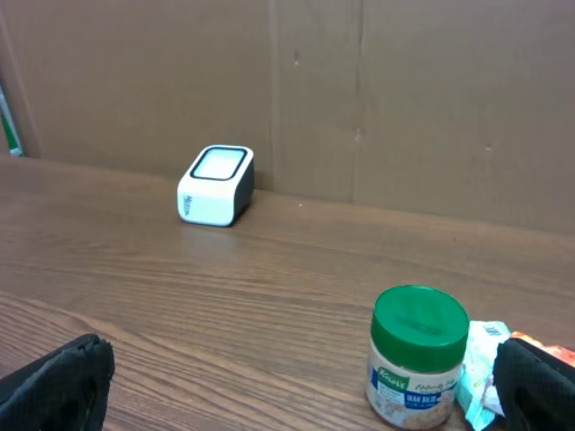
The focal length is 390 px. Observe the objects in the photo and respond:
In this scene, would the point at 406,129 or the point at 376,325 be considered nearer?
the point at 376,325

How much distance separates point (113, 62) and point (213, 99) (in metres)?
0.229

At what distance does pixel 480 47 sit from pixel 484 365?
0.400 meters

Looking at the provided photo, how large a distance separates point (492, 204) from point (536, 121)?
128 mm

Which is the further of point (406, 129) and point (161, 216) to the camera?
point (161, 216)

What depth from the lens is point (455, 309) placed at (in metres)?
0.265

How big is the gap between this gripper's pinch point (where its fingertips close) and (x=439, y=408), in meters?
0.217

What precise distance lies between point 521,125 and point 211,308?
1.506 ft

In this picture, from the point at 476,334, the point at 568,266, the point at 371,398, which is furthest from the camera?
the point at 568,266

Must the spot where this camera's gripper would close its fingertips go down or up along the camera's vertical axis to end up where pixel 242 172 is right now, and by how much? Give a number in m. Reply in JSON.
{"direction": "up", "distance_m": 0.097}

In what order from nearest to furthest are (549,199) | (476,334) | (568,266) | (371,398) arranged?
(371,398)
(476,334)
(568,266)
(549,199)

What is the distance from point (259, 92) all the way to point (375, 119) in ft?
0.649

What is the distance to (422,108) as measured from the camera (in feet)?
1.790

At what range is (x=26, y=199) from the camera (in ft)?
2.273

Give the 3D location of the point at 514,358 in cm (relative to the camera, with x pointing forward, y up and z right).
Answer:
(8.4, -3.2, 5.1)

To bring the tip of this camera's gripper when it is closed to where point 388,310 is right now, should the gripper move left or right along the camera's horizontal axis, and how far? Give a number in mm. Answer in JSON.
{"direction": "right", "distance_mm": 65}

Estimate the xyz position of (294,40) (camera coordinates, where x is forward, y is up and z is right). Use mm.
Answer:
(583, 264, 11)

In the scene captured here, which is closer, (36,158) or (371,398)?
(371,398)

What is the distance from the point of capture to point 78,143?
889mm

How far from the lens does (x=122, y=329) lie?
38.3cm

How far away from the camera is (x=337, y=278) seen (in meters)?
0.448

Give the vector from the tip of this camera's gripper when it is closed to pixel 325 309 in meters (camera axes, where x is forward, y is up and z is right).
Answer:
(0.304, -0.062, 0.034)

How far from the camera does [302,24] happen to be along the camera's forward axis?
56.9 cm

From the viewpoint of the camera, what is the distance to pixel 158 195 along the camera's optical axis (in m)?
0.698

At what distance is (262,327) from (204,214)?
24.3 cm

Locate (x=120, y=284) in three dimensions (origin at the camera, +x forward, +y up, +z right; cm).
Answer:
(45.2, -7.8, -18.8)

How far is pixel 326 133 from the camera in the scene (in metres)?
0.622
